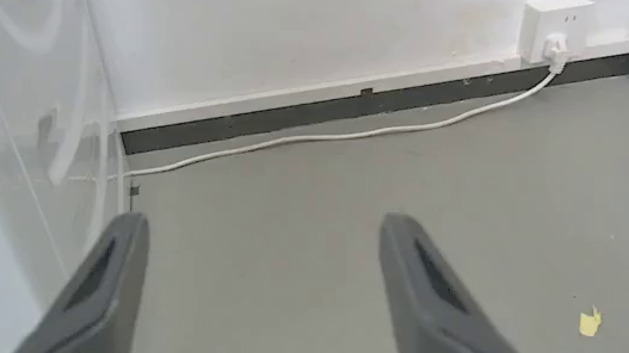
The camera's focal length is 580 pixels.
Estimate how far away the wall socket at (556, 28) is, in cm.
87.0
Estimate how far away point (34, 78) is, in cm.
43.5
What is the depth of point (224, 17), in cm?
82.6
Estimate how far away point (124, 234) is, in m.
0.103
